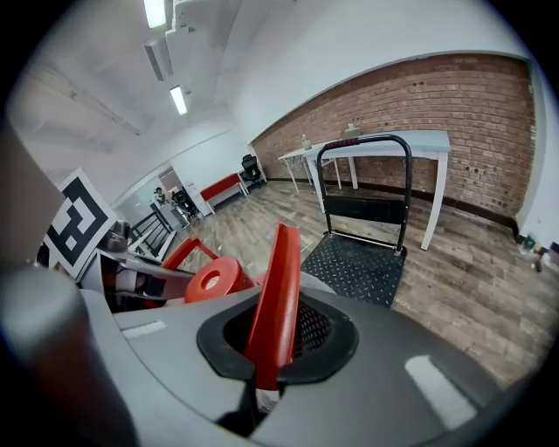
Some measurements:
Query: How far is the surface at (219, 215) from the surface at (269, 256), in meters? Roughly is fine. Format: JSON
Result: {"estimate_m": 2.5}
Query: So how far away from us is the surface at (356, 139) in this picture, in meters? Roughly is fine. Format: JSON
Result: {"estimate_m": 0.5}
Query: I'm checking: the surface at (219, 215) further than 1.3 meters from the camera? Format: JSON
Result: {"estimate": true}
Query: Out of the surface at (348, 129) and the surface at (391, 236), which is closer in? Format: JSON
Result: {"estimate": "surface at (391, 236)"}
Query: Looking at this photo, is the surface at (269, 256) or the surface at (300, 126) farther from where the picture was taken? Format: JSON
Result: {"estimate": "surface at (300, 126)"}
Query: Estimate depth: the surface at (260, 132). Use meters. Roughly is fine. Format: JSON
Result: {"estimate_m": 2.9}
